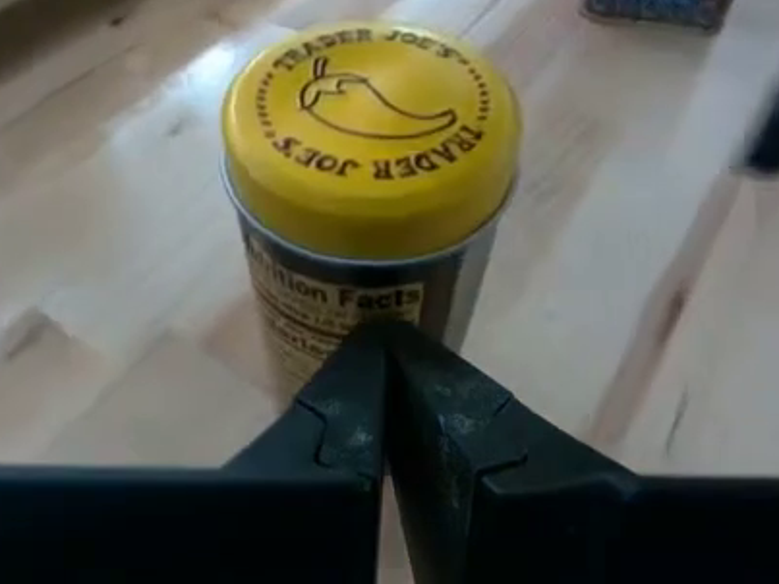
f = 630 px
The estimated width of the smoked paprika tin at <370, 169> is 4.3 centimeters.
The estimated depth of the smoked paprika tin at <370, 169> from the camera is 9.0 centimeters.
